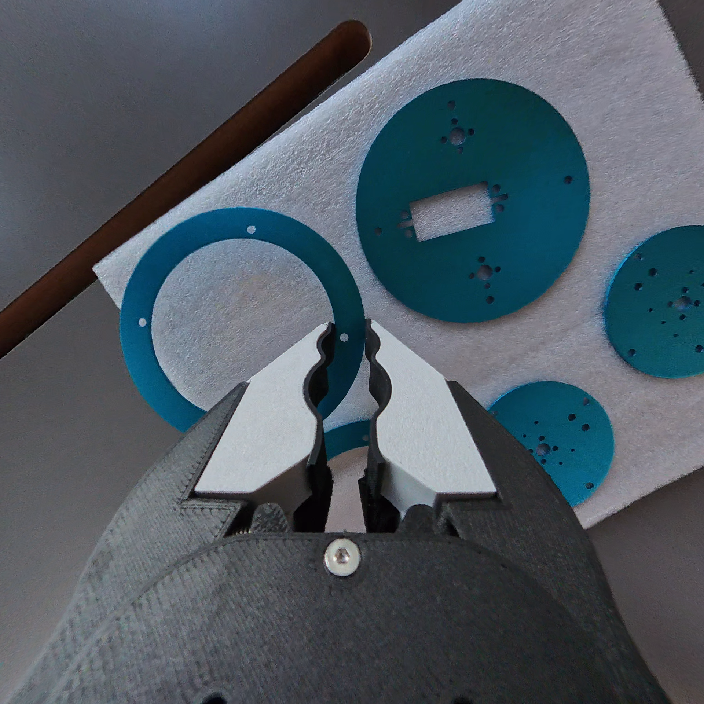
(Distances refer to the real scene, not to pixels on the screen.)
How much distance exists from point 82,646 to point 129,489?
0.18m

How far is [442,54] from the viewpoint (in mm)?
147

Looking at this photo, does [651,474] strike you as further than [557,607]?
Yes

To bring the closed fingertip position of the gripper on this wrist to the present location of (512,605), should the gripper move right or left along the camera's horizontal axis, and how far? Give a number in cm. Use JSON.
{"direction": "right", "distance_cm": 2.5}

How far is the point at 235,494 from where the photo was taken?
6.4cm

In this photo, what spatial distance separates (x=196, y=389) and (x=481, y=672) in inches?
6.76

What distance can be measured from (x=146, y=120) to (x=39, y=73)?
0.06 m

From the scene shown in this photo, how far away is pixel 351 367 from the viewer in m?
0.15

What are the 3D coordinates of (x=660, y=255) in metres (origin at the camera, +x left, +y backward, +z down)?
(-0.162, -0.155, -0.051)

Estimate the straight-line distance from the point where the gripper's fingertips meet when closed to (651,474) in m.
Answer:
0.20

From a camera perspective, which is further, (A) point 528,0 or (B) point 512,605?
(A) point 528,0

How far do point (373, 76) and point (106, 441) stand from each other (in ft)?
0.83

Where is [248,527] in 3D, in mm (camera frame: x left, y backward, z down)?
(22, -63, 37)

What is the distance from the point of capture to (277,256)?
6.33 inches

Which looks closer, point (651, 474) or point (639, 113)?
point (639, 113)

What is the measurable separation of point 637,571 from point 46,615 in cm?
38.2

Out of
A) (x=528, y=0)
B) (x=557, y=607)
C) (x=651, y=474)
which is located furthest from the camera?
(x=651, y=474)

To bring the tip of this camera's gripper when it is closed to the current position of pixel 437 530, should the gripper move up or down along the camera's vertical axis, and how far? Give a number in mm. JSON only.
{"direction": "down", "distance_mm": 53}

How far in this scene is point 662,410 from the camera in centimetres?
16.7

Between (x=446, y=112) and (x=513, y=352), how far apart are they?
5.10 inches

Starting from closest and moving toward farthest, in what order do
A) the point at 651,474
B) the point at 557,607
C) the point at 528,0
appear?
the point at 557,607
the point at 528,0
the point at 651,474

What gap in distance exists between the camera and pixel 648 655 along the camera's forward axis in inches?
7.47

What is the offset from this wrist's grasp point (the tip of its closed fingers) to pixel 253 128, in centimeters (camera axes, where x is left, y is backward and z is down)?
(5.3, -0.7, -10.6)

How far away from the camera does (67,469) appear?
18.3 centimetres

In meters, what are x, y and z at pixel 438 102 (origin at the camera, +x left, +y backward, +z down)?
(-0.043, -0.149, -0.126)

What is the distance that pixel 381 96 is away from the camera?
0.15 m

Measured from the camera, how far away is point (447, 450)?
0.07 meters
